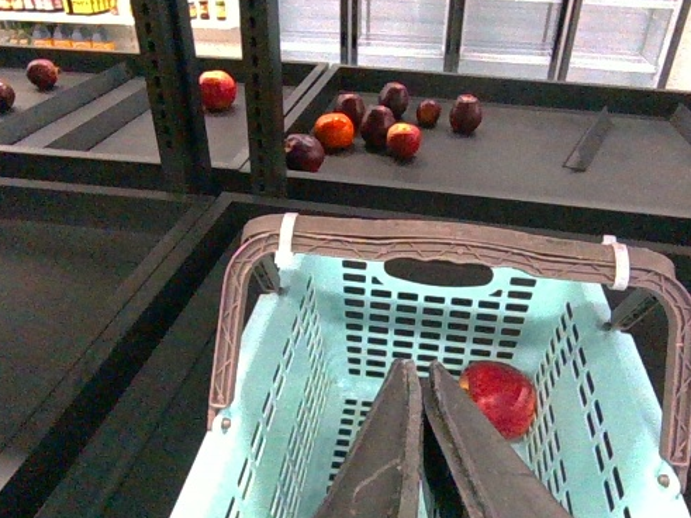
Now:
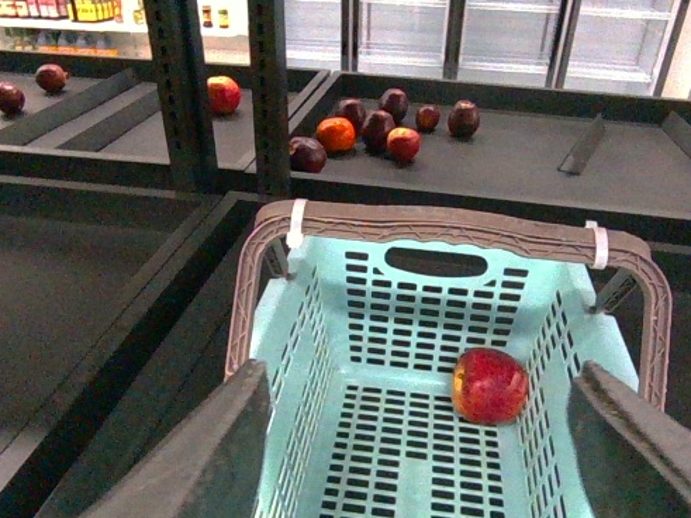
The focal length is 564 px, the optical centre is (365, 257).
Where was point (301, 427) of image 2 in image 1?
[296, 449]
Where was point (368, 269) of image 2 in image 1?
[366, 279]
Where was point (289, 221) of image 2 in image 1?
[277, 238]
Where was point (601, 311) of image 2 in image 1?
[617, 329]
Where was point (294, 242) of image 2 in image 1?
[284, 261]
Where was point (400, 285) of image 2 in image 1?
[400, 295]
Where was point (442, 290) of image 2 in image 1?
[445, 300]
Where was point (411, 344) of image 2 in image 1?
[412, 356]
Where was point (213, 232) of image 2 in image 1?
[205, 237]
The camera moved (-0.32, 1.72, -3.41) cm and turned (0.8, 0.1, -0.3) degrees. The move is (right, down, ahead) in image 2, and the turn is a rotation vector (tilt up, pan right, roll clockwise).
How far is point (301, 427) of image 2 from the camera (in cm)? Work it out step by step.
Match in image 1: (296, 449)
Lens distortion: small
Without the rotation = (296, 449) rotated by (-0.8, -0.1, 0.3) degrees = (294, 458)
Shift in y = 458 − 427 = 31 px
Pixels from centre = 458 − 257 = 201 px
Depth = (focal length × move down − pixels from centre × move ahead) / shift = (564 × 1.72 − 201 × (-3.41)) / 31 = (970.08 − (-685.41)) / 31 = 1655.49 / 31 = 53.4 cm
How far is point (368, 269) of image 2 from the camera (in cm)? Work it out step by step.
Match in image 1: (366, 279)
Lens distortion: small
Without the rotation = (366, 279) rotated by (-0.8, -0.1, 0.3) degrees = (365, 287)
Shift in y = 287 − 269 = 18 px
Pixels from centre = 287 − 257 = 30 px
Depth = (focal length × move down − pixels from centre × move ahead) / shift = (564 × 1.72 − 30 × (-3.41)) / 18 = (970.08 − (-102.3)) / 18 = 1072.38 / 18 = 59.6 cm
